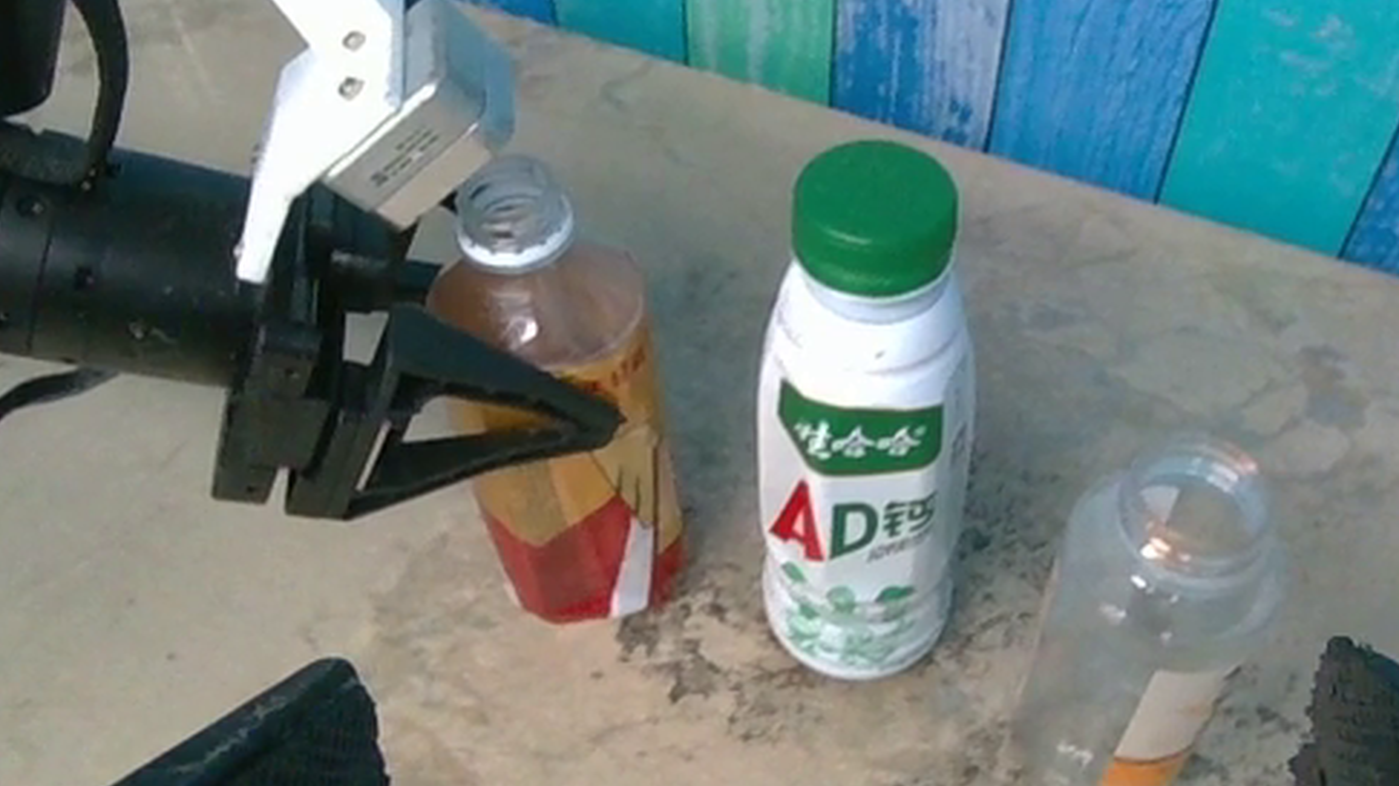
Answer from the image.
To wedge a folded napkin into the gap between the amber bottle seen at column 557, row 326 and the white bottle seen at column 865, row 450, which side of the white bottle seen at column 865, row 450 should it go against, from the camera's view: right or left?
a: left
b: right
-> a
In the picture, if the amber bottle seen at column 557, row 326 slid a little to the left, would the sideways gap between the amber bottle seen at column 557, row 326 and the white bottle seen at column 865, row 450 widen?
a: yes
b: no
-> a
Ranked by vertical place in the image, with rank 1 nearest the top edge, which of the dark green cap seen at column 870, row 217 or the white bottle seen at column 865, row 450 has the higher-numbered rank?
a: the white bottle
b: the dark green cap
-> a
